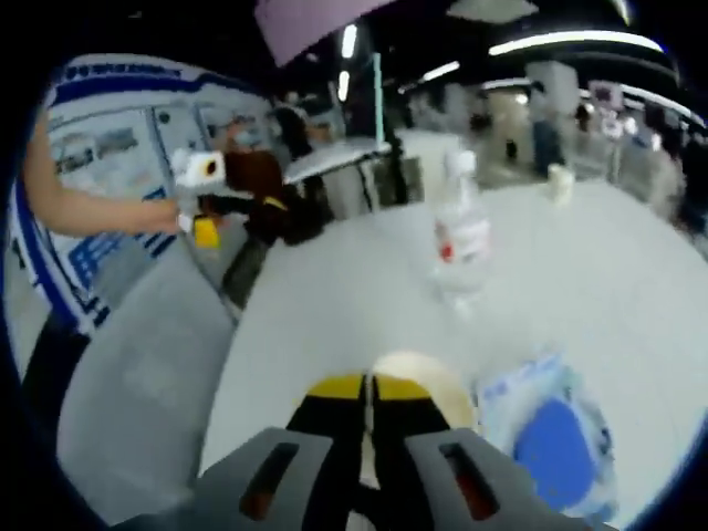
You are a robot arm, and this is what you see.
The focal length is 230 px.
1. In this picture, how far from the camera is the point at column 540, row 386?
I'd estimate 15.4 cm.
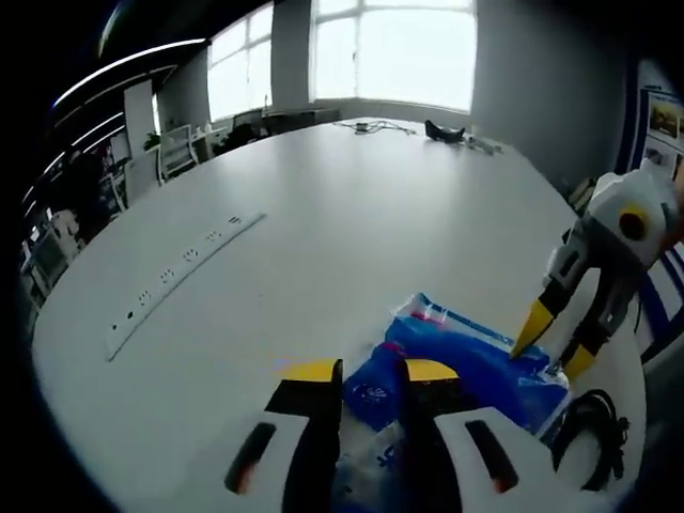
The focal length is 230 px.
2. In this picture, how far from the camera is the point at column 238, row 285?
I'd estimate 19.2 cm.
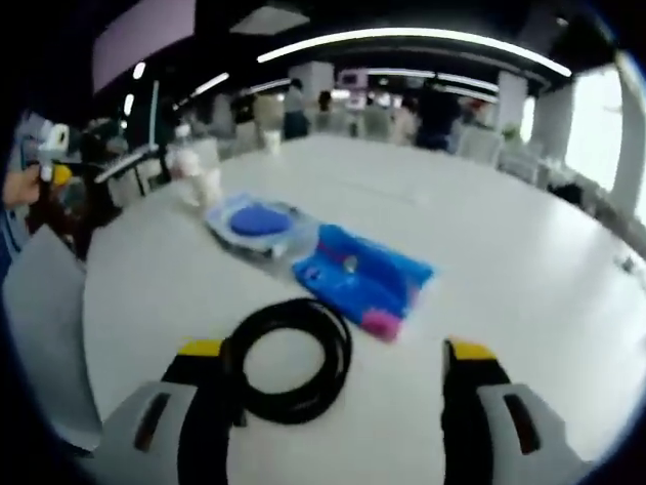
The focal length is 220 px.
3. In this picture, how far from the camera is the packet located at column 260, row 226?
I'd estimate 30.3 cm.
